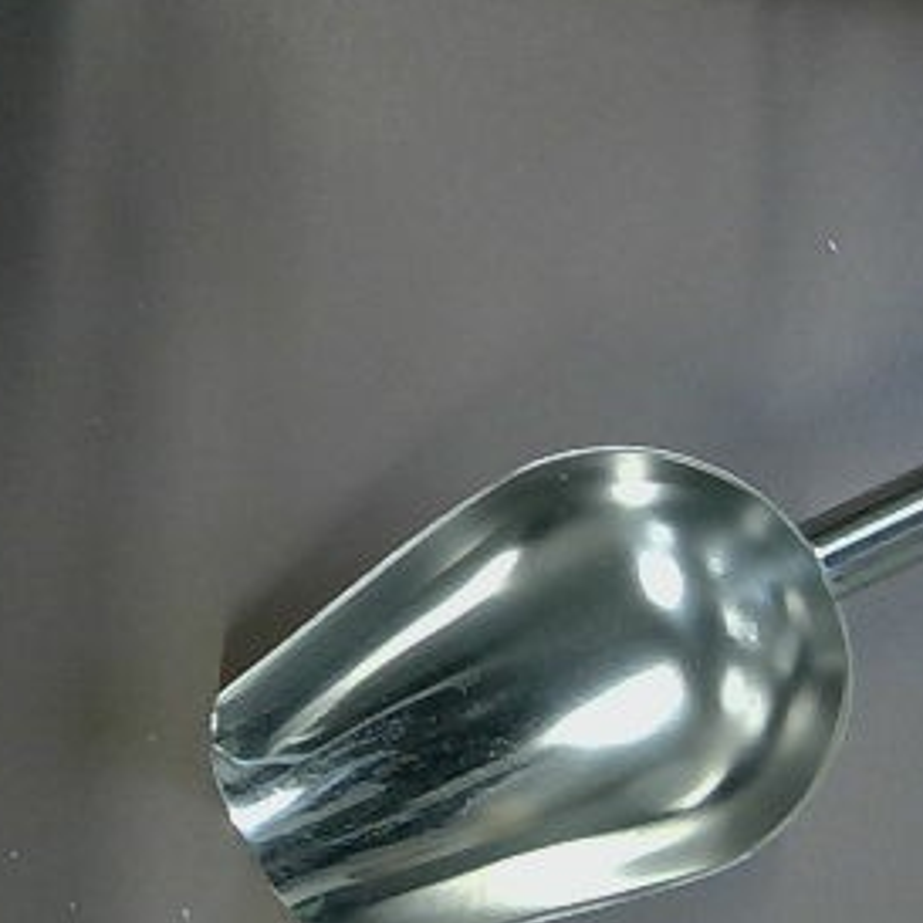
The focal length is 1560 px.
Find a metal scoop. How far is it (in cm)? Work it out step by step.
Pixel: (573, 701)
Edge pixels: (699, 463), (793, 813)
Span in the image = sqrt((793 - 699)^2 + (813 - 463)^2) = 362 px
Real span: about 7.8 cm
Distance from the camera = focal length * real span / span in the image = 1560 * 7.8 / 362 = 33.6 cm
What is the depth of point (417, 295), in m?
0.379
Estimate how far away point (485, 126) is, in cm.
38.0
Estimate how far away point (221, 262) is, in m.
0.379
